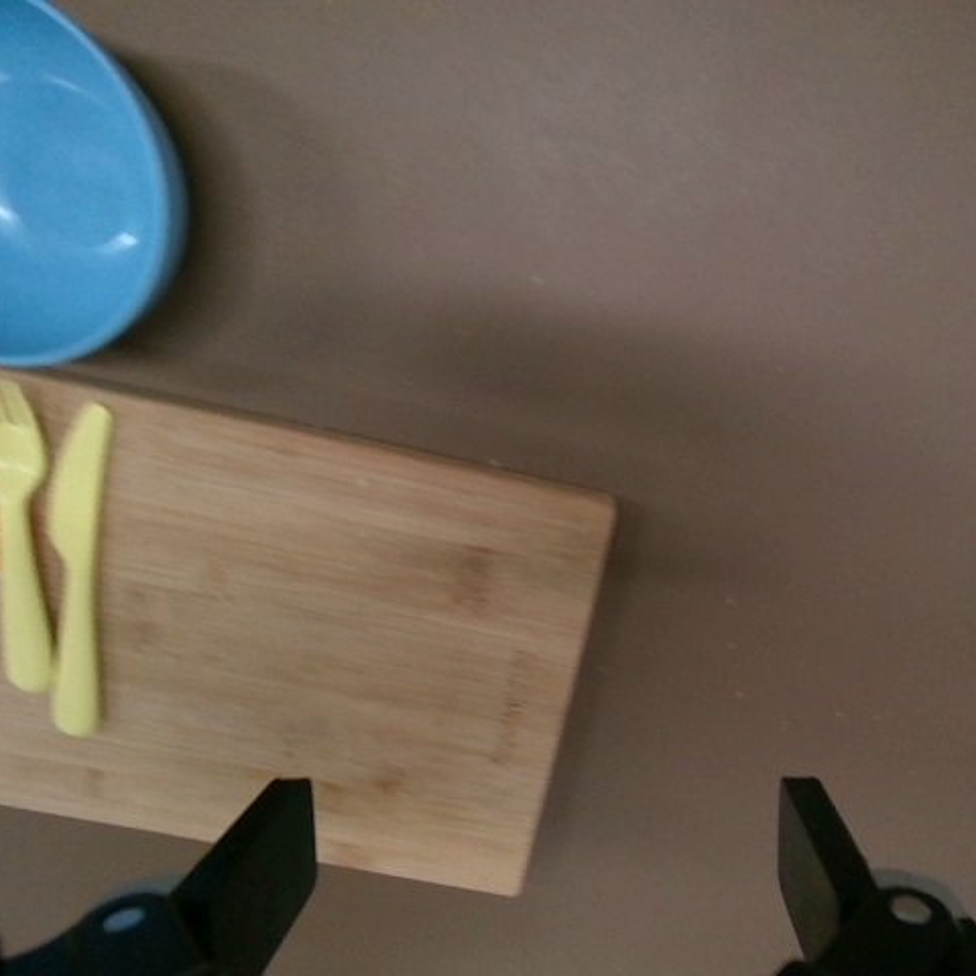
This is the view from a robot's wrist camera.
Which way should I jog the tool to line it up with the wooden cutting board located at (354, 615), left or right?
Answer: Left.
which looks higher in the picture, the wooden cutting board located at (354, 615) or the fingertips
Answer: The wooden cutting board located at (354, 615).
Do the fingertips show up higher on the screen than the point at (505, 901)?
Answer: Yes.
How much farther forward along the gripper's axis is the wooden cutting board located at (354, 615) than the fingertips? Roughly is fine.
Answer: 22 centimetres.
